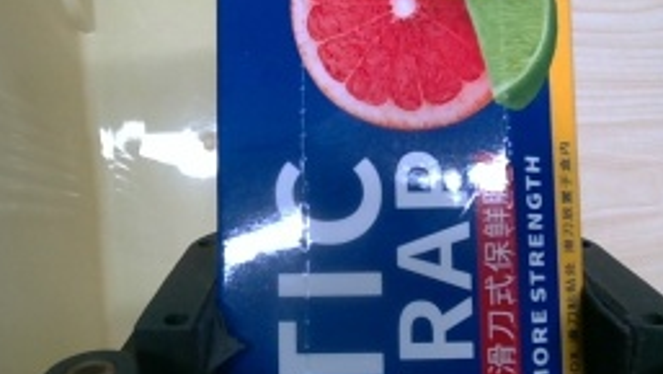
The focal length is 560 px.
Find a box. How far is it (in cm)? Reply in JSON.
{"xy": [398, 176], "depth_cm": 8.2}
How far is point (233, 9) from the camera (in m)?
0.084
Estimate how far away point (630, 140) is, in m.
0.386
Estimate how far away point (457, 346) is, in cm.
8.0
